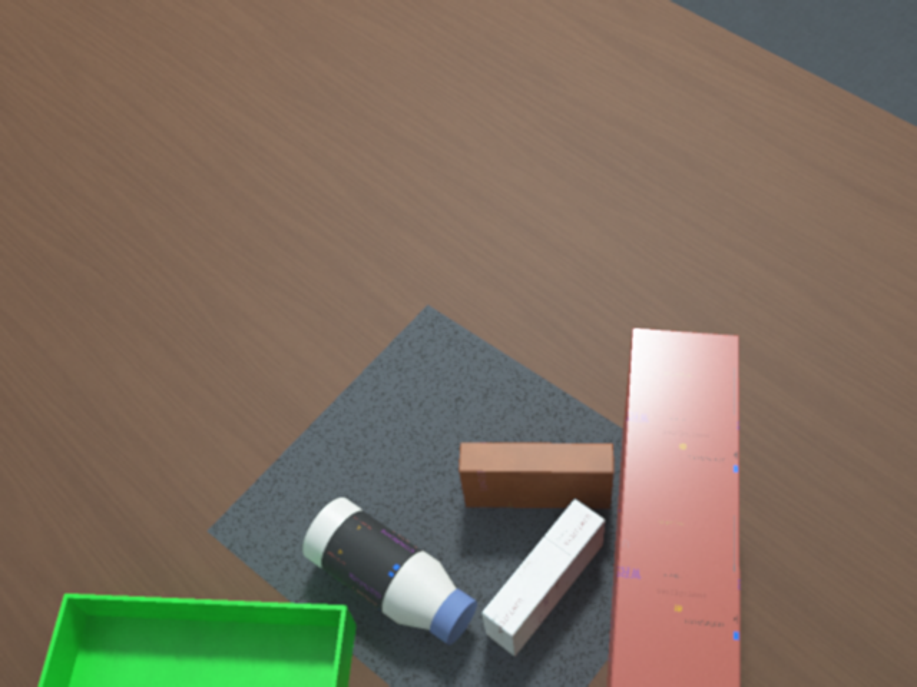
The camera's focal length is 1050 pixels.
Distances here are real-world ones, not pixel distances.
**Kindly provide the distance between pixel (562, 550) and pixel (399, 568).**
9.8 cm

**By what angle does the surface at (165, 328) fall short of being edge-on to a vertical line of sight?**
90°

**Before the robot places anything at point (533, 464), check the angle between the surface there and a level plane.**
2°

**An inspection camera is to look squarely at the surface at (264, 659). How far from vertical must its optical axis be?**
0°

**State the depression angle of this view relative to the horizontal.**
57°

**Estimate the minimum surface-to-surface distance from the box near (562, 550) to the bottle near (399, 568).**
1.1 cm

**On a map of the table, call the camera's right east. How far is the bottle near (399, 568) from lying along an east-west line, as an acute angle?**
36°

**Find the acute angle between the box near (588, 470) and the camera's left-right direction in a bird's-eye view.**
3°

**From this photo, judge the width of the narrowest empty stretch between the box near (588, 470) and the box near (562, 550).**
1.1 cm

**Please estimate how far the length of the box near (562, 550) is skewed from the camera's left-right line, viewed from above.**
50°

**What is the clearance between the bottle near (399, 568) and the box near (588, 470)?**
4.6 cm

